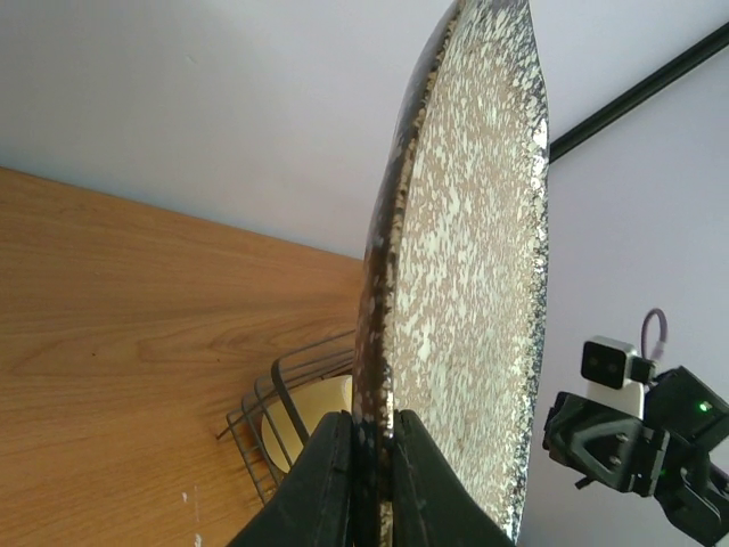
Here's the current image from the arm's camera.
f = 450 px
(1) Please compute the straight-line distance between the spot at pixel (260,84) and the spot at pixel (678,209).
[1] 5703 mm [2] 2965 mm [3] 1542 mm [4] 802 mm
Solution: [4]
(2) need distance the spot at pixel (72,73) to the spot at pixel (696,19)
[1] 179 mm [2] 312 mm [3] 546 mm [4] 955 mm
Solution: [4]
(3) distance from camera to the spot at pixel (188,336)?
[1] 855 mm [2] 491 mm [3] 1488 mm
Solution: [2]
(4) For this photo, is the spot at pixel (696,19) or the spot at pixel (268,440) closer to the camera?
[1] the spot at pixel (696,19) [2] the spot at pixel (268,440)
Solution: [2]
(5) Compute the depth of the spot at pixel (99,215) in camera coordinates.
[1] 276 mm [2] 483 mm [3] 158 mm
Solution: [2]
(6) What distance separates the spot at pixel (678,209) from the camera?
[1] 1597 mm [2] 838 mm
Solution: [2]
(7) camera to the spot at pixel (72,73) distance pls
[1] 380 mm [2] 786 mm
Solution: [1]
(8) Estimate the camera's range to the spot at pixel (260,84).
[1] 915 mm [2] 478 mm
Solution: [2]
